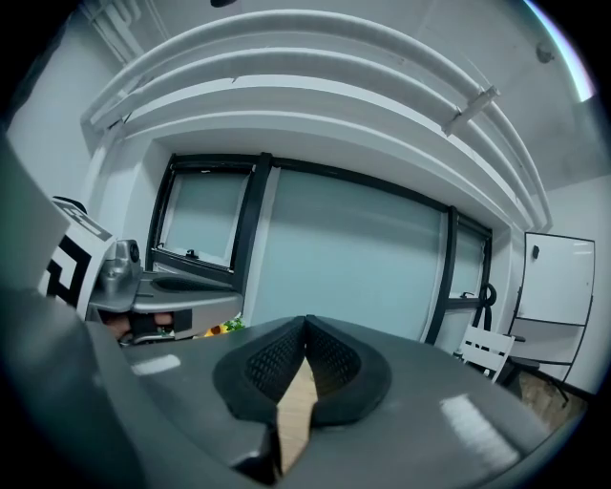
<question>Compute the depth of the spot at (x=379, y=209) in camera coordinates.</question>
<answer>102 centimetres</answer>
<question>Estimate how far the spot at (x=379, y=209) lies from the spot at (x=306, y=236) in the physical scene.</question>
<answer>60 centimetres</answer>
<question>What's the depth to the spot at (x=278, y=312)?</question>
<answer>98 centimetres</answer>
<question>Depth reading at the spot at (x=347, y=300)?</question>
<answer>99 centimetres</answer>
<question>Estimate how far from the lens the spot at (x=302, y=187) is.</question>
<answer>100 centimetres</answer>
<question>Compute the norm of the vector from the spot at (x=302, y=187) to the spot at (x=347, y=300).</question>
<answer>89 centimetres</answer>
